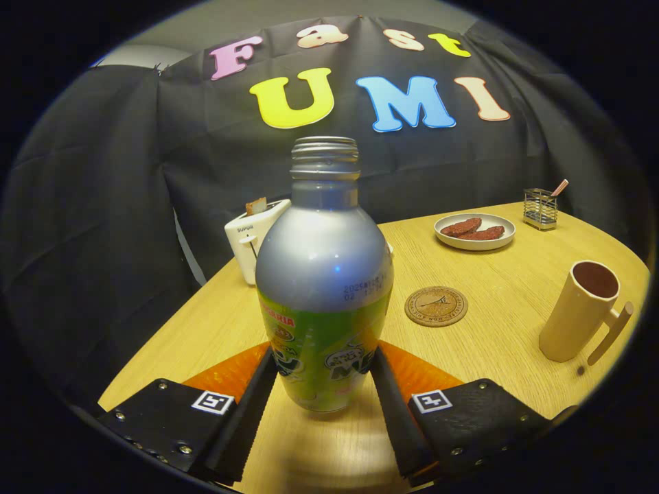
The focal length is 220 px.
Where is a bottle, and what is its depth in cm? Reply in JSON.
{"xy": [324, 274], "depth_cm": 7.8}
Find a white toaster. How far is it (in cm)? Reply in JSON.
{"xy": [250, 236], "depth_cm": 41.0}
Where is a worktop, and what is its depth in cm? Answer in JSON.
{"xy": [497, 329], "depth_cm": 19.7}
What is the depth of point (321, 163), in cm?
7.7
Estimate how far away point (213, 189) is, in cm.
73.0
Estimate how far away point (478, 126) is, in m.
0.576
